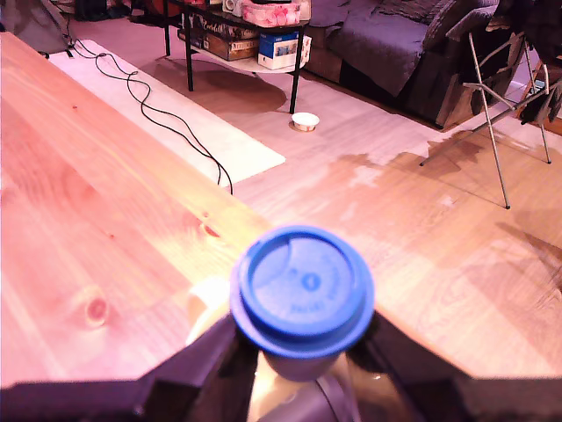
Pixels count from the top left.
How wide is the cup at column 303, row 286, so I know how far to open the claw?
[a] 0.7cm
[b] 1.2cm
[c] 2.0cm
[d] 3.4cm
[d]
